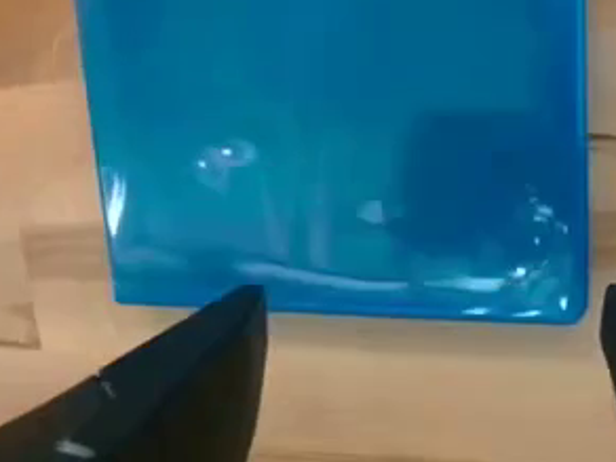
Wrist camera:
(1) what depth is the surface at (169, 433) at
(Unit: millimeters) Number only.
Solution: 71
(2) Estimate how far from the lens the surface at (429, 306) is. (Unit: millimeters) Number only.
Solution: 183
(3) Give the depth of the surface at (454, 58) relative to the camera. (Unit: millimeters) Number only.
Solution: 167
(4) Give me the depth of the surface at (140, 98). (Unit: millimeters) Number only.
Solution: 204
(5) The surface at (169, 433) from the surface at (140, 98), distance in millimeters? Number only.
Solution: 149
